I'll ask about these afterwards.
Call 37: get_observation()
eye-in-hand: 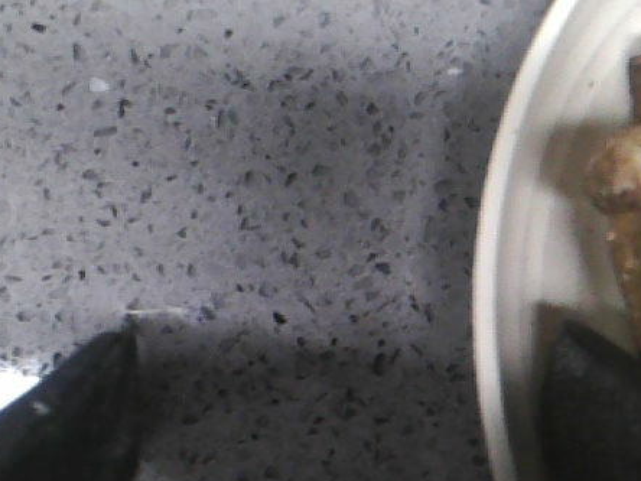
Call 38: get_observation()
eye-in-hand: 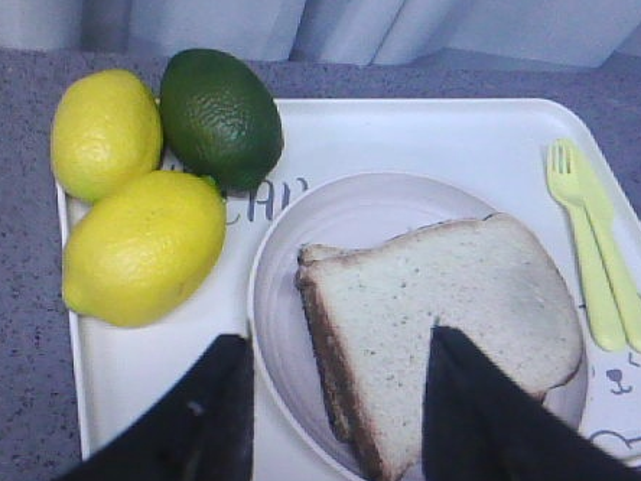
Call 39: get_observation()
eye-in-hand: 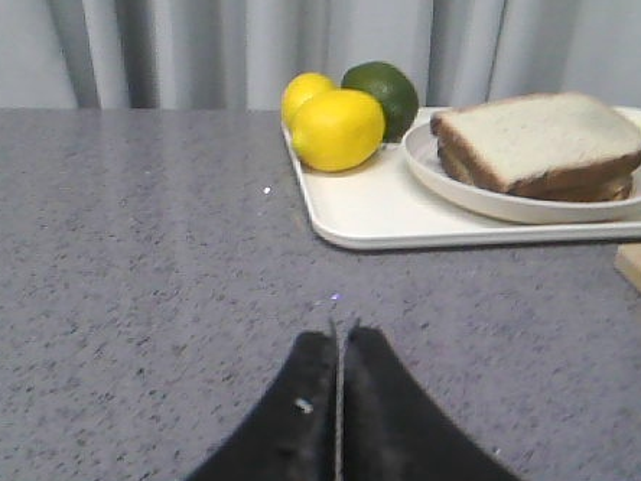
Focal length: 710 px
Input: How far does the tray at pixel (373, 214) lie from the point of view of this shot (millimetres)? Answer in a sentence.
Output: The distance from the camera to the tray at pixel (373, 214) is 503 millimetres.
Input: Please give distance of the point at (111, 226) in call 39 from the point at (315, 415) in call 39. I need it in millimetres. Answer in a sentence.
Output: As the crow flies, the point at (111, 226) in call 39 to the point at (315, 415) in call 39 is 409 millimetres.
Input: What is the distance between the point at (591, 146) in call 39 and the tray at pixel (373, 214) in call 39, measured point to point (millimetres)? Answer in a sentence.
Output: Going straight from the point at (591, 146) in call 39 to the tray at pixel (373, 214) in call 39 covers 164 millimetres.
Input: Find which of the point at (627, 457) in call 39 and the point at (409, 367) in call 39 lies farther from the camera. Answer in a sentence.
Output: Measured from the camera, the farther of the point at (627, 457) in call 39 and the point at (409, 367) in call 39 is the point at (409, 367) in call 39.
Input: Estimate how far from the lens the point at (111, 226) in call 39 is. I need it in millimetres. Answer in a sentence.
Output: The camera sees the point at (111, 226) in call 39 at a depth of 477 millimetres.
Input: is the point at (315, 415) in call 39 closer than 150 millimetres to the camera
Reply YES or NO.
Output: YES
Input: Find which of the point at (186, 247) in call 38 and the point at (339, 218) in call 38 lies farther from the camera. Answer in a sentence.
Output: For the point at (186, 247) in call 38 versus the point at (339, 218) in call 38, the deeper object is the point at (339, 218) in call 38.
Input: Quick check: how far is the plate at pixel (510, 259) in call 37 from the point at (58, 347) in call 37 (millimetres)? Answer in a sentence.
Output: A string stretched from the plate at pixel (510, 259) in call 37 to the point at (58, 347) in call 37 would measure 80 millimetres.
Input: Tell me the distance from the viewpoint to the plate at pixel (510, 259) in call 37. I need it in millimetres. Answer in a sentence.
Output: From where the picture was taken, the plate at pixel (510, 259) in call 37 is about 119 millimetres away.
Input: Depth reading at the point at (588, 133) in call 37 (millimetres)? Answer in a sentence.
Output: The z-distance from the camera to the point at (588, 133) in call 37 is 134 millimetres.
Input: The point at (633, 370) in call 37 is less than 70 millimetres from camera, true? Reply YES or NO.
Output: NO
